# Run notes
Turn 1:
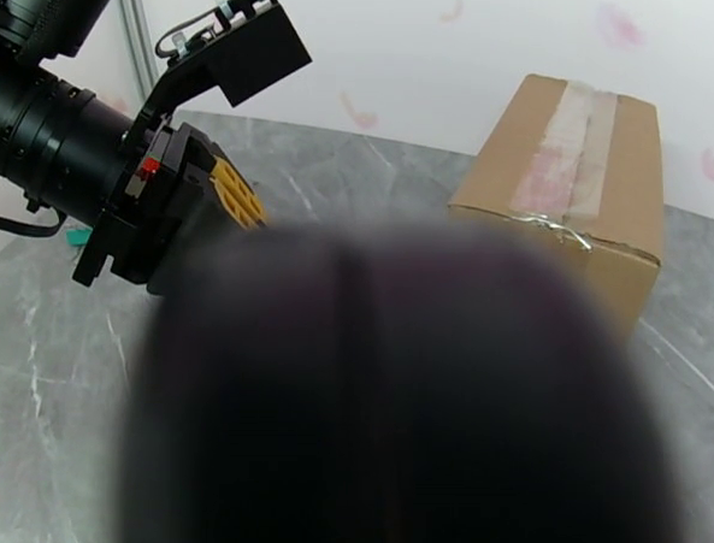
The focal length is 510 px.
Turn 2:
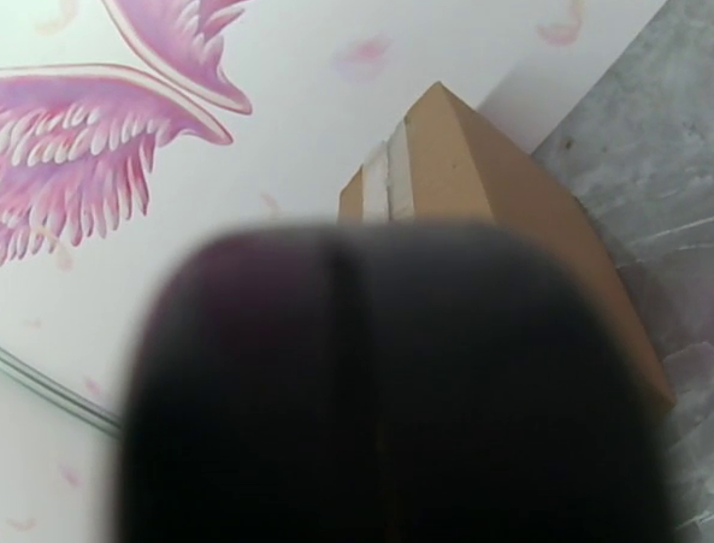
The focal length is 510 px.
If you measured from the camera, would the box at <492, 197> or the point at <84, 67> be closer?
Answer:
the box at <492, 197>
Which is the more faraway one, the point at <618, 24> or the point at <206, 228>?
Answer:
the point at <206, 228>
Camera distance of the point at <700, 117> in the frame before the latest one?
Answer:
roughly 44.9 centimetres
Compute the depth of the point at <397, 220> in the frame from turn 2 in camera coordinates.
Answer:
roughly 28.6 centimetres
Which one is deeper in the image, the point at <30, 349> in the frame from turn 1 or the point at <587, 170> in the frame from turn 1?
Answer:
the point at <30, 349> in the frame from turn 1
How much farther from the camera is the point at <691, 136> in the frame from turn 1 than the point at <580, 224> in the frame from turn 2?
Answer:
12.8 centimetres
